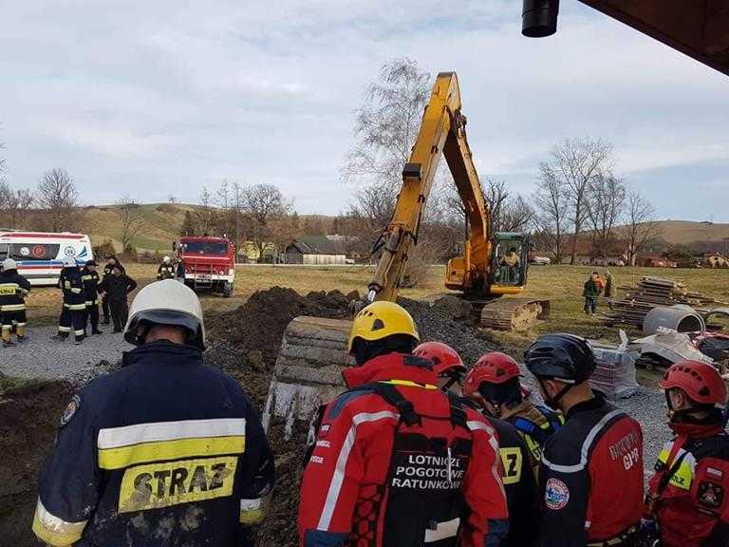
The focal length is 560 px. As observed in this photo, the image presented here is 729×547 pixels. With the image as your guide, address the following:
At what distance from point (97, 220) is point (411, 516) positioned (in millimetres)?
86156

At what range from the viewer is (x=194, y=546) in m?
2.06

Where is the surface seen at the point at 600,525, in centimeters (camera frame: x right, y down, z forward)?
(97, 104, 232)

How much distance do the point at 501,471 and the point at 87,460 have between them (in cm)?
153

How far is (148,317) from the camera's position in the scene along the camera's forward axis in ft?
6.99

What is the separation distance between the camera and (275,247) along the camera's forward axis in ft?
223

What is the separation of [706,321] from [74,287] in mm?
16670

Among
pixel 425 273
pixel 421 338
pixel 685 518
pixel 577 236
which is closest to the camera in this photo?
pixel 685 518

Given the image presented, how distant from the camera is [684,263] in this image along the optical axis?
52.1 metres

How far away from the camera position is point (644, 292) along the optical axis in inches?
787

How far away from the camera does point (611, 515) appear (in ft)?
7.59

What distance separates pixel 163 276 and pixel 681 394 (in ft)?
55.3

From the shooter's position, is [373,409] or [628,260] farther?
[628,260]

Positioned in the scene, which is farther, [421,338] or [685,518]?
[421,338]

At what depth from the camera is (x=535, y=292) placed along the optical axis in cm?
2938

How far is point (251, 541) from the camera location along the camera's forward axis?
233 centimetres

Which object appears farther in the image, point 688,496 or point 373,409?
point 688,496

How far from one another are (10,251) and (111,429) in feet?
72.3

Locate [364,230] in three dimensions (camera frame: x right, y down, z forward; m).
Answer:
(-0.03, -3.01, 39.22)

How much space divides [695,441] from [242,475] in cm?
230

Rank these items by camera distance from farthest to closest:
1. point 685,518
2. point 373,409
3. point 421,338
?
point 421,338 > point 685,518 > point 373,409

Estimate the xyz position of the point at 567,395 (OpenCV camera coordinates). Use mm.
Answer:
(891, 536, 2477)

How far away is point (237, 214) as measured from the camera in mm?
66125
